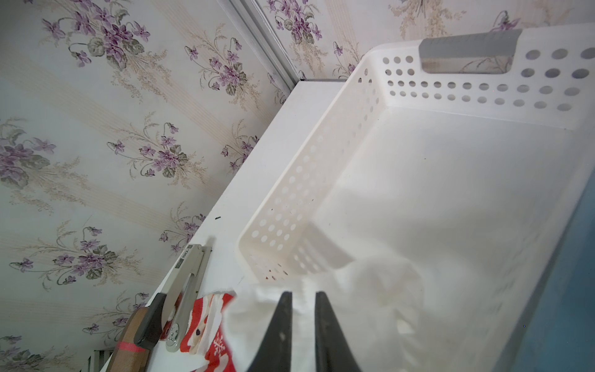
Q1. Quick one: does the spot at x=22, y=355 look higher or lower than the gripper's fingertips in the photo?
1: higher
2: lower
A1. 2: lower

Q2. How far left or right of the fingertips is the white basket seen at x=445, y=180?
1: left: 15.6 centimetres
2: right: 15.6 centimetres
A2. 2: right: 15.6 centimetres

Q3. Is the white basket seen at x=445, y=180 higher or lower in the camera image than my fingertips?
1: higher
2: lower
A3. 1: higher

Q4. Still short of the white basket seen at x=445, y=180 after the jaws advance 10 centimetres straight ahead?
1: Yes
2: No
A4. 1: Yes

